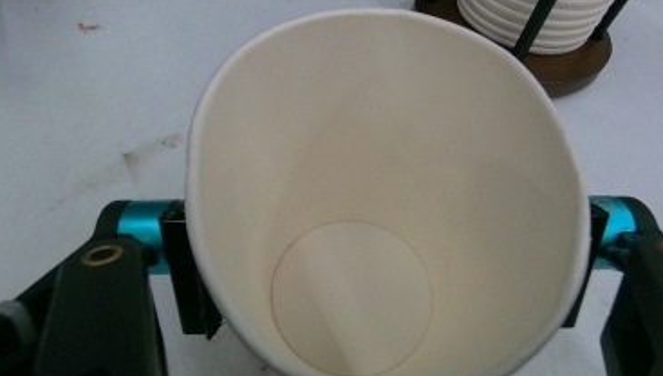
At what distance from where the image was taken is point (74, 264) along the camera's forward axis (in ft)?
0.21

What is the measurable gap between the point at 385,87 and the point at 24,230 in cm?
13.7

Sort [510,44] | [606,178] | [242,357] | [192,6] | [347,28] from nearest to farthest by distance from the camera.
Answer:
[347,28] → [242,357] → [606,178] → [510,44] → [192,6]

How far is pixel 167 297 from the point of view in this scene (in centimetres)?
12.4

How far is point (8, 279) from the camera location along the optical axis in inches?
5.06

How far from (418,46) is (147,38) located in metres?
0.17

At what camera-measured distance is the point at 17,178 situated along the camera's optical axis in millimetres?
150

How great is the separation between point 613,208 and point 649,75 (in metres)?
0.19

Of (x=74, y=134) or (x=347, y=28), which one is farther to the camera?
(x=74, y=134)

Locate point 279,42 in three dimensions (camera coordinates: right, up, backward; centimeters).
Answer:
(-1.0, 2.7, -7.4)

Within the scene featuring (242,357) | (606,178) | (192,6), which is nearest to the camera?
(242,357)

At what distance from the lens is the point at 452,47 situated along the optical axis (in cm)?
7.5

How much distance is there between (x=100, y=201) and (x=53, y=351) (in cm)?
11.2

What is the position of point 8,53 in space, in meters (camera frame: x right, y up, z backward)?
(-0.153, 0.064, -0.186)

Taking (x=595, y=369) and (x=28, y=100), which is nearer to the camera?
(x=595, y=369)

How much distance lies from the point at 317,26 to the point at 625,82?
0.21 meters

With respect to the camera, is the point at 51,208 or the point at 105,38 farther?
the point at 105,38

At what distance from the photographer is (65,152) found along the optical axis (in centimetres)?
15.8

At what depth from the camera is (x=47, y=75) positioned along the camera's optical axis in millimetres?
181

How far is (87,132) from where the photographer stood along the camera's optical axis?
0.537 ft

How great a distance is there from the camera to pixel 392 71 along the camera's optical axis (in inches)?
3.15

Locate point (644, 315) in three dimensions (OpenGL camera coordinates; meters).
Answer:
(0.049, -0.020, -0.060)

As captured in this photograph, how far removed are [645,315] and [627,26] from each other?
0.816 ft
